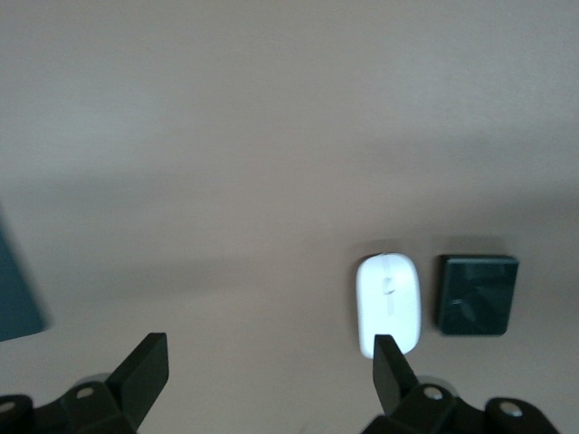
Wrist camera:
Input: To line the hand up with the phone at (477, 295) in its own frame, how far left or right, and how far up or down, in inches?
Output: Aligning the claw with the phone at (477, 295) in the end effector's frame takes 7.7 in to the right and 1.1 in down.
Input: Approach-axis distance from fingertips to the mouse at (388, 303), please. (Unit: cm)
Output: 16.8 cm ahead.
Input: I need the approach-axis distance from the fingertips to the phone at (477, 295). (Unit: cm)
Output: About 18.2 cm, forward only.
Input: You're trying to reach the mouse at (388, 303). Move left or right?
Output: right
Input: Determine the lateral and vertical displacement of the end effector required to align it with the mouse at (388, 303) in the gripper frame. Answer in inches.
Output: To center the mouse at (388, 303) on the tool axis, the gripper moves 4.0 in to the right and 1.2 in down.
